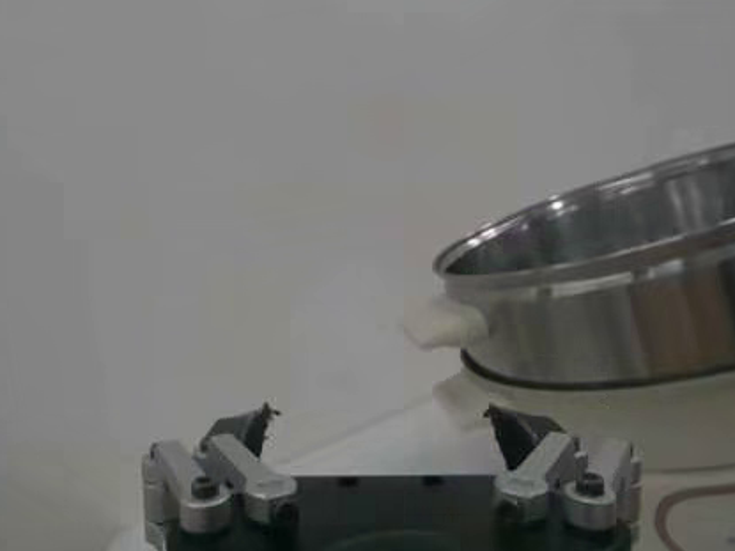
**Question:** which of the point at 592,406 and the point at 390,298 does the camera see from farther away
**Answer:** The point at 390,298

**Question:** distance from camera to the point at 110,521? [centimeters]
**Answer:** About 67.4 centimetres

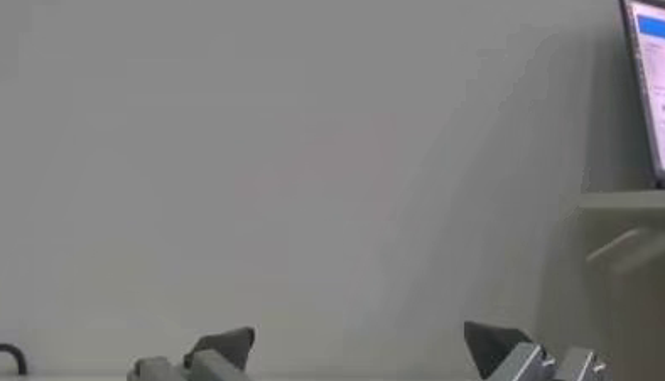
**Question:** which of the point at 434,370 and the point at 61,191 does the camera see from farther away
**Answer:** The point at 434,370

**Question:** distance from camera to the point at 476,289? [centimeters]
**Answer:** About 72.7 centimetres

